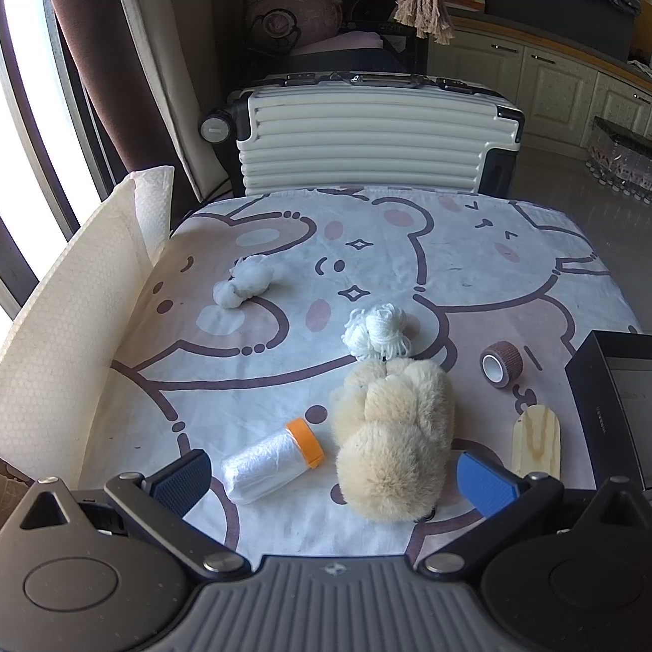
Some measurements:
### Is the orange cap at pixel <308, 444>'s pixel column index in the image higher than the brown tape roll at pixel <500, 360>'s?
no

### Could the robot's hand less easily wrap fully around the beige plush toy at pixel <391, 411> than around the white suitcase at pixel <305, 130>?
no

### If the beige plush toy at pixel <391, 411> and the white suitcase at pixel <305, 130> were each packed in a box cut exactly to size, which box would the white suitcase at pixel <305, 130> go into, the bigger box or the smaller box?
the bigger box

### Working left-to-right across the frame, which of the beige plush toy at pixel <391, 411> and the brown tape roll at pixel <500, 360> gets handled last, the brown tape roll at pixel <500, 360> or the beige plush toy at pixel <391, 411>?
the brown tape roll

